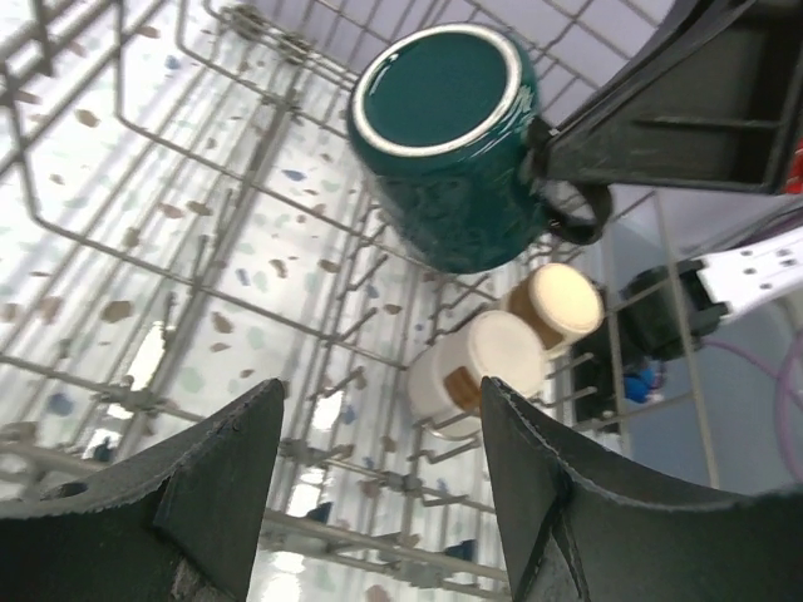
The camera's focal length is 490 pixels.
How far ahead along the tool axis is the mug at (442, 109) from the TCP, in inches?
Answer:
4.2 in
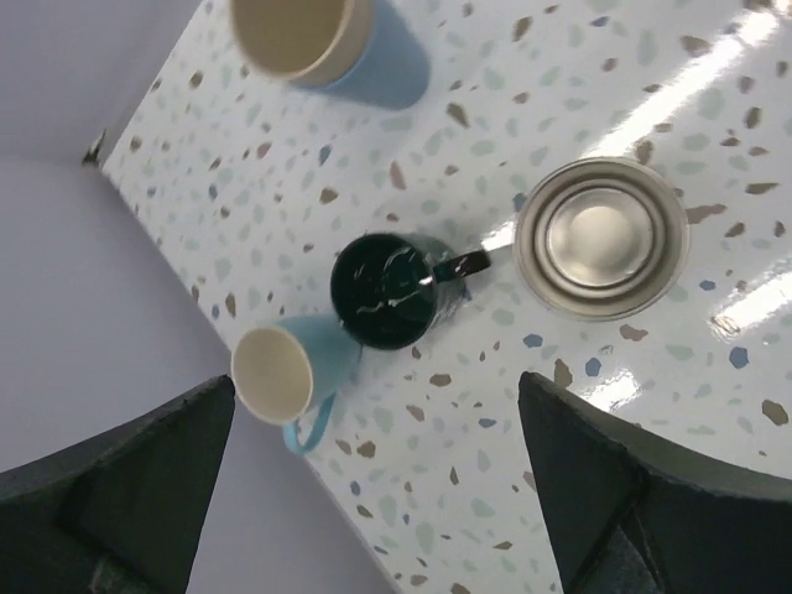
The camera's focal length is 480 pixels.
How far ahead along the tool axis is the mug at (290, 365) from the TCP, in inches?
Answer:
6.1 in
